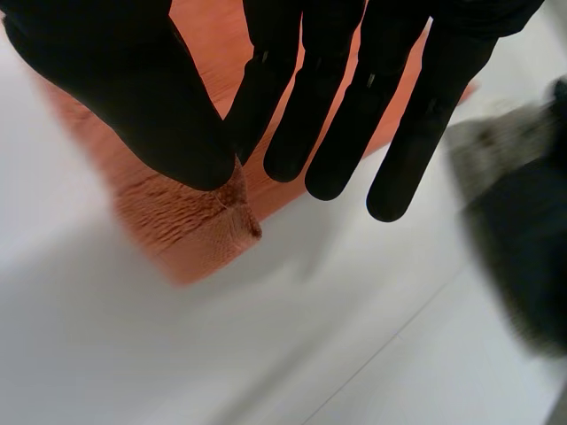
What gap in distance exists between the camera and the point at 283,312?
203mm

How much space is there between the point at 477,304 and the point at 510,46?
0.333 meters

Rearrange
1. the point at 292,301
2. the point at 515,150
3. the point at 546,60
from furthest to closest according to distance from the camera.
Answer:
the point at 546,60
the point at 515,150
the point at 292,301

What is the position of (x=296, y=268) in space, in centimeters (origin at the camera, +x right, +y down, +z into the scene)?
(1.0, 3.6, 21.0)

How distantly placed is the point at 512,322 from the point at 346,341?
0.149m

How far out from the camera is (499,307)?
267 millimetres

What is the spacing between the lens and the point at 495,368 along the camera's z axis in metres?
0.257

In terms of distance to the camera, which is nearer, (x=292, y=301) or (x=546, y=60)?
(x=292, y=301)

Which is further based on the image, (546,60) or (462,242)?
(546,60)

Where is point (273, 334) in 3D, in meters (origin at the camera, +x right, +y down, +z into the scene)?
(-0.004, 0.071, 0.199)

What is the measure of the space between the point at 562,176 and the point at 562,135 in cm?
3.8

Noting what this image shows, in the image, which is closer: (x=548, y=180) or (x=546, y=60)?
(x=548, y=180)

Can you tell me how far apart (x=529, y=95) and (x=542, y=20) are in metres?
0.203

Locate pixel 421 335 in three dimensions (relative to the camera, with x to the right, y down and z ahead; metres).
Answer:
(0.096, 0.086, 0.237)

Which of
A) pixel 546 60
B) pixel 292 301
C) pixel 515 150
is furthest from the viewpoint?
pixel 546 60

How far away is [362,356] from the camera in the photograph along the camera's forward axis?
0.716ft

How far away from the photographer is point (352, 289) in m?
0.223

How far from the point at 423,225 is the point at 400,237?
0.025m

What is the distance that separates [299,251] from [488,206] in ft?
0.550

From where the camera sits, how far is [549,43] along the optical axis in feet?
1.585

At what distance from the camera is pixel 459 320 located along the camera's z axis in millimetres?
251

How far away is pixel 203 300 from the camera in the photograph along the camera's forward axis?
0.188 meters

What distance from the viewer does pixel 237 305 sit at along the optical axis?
194 mm
